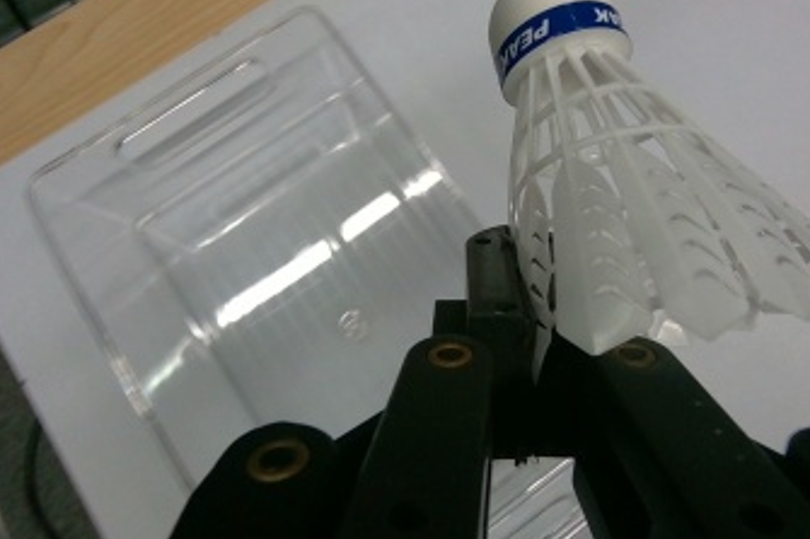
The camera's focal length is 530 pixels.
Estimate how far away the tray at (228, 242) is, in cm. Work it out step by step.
Actual size: about 21.1 cm
Edges: (110, 353), (426, 148)
Size in the image = sqrt((426 - 110)^2 + (353 - 148)^2) = 377 px
Distance from the camera = focal length * actual size / size in the image = 530 * 21.1 / 377 = 29.7 cm
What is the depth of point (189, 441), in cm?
27.9
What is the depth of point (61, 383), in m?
0.286
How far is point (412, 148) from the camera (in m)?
0.310
